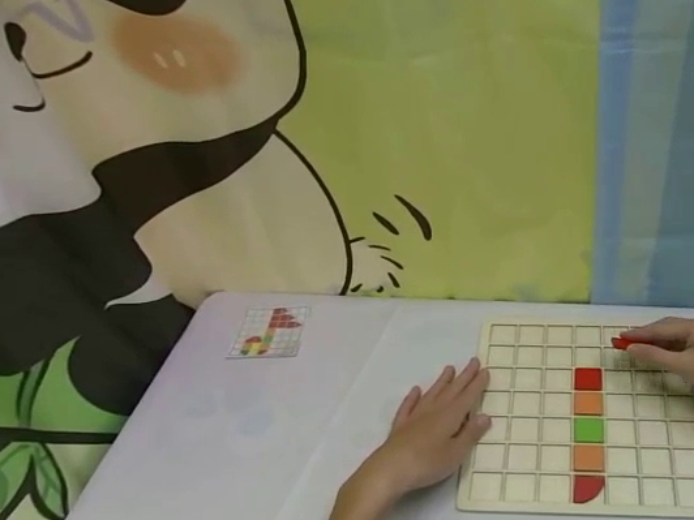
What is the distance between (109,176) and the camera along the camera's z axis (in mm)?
640

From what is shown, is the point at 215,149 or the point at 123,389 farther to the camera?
the point at 123,389

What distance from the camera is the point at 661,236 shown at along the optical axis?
0.511 meters

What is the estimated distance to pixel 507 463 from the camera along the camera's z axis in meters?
0.516

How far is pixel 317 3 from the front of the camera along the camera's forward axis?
1.465 feet

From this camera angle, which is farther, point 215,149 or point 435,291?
point 435,291

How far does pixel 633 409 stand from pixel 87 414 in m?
0.496

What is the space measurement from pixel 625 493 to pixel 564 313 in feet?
0.714

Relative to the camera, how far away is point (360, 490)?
1.533 feet

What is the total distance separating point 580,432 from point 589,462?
0.106ft

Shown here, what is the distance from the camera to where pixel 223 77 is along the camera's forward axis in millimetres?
536

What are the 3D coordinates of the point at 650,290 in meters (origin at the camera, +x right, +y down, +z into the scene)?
(0.298, 0.034, 0.564)

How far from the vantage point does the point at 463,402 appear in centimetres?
54.4

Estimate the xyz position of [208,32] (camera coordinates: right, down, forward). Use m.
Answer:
(-0.096, -0.186, 0.509)

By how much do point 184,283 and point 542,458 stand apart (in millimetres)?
469

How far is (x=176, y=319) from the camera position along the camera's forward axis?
28.80 inches

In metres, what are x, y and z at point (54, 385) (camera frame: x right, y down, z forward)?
(-0.239, 0.121, 0.628)

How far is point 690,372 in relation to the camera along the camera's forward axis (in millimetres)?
445

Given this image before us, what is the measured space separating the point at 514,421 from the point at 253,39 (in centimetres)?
40.8

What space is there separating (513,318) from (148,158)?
1.242ft
